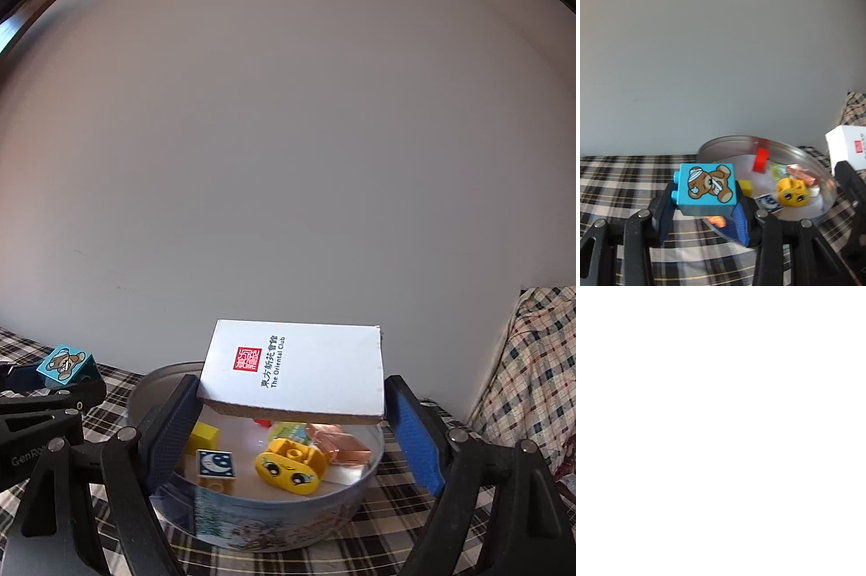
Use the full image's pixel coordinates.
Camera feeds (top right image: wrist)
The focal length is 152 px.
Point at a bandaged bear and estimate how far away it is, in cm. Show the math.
Position in the image: (707, 188)
Edges: (676, 190), (735, 190)
Size in pixels = 735 − 676 = 59 px
Physical size ≈ 3.8 cm
Depth = focal length × physical size / size in pixels = 152 × 3.8 / 59 = 9.8 cm
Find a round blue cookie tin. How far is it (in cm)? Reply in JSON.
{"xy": [824, 173], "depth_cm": 22.8}
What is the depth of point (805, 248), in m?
0.05
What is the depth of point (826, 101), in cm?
44.5
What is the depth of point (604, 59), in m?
0.26
